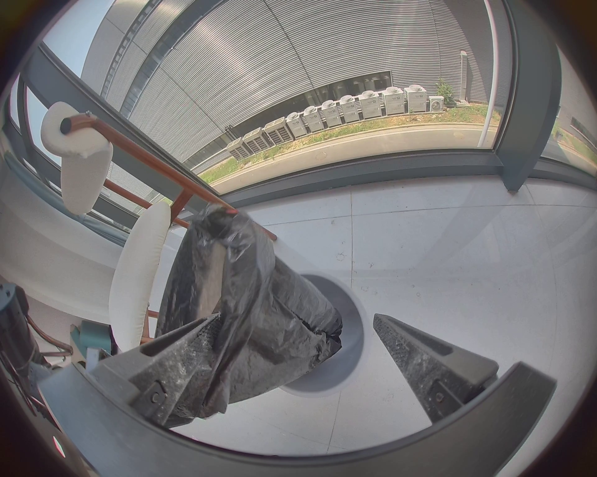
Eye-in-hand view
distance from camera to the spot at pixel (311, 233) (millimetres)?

The camera is 611 millimetres from the spot at pixel (311, 233).

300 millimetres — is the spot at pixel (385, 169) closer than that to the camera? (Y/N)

N

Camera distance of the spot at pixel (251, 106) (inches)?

I'd estimate 17.2 inches.

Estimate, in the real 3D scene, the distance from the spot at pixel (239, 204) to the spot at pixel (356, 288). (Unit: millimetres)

approx 710 millimetres

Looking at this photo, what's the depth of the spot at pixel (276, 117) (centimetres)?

Somewhere near 47.3 centimetres.

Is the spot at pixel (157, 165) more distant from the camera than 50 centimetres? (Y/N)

N

